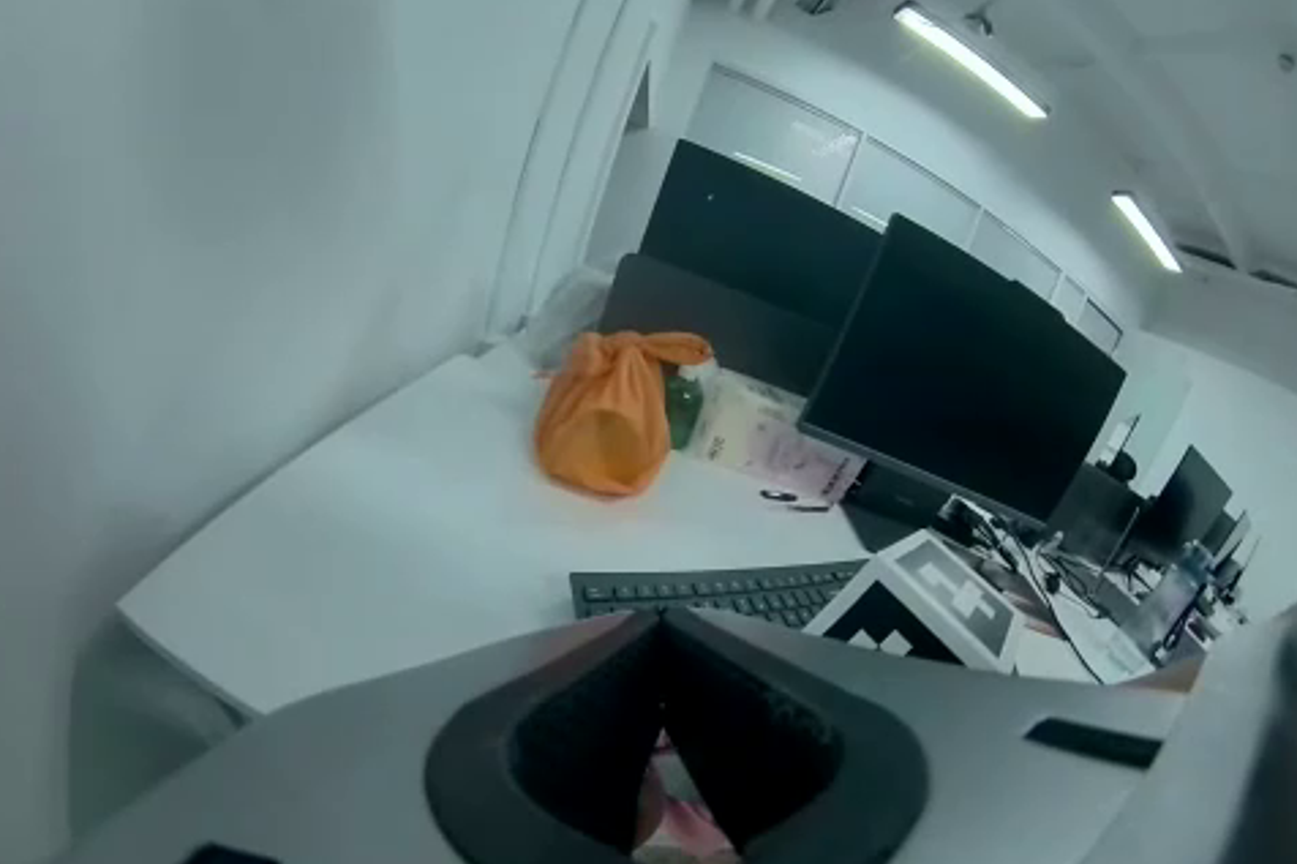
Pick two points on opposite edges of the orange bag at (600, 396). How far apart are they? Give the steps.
Real size: about 14.6 cm
Edge pixels: (554, 376), (666, 426)
Size in pixels = sqrt((666 - 554)^2 + (426 - 376)^2) = 123 px
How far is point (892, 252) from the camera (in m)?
0.47
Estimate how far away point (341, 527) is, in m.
0.28
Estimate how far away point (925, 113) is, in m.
2.30
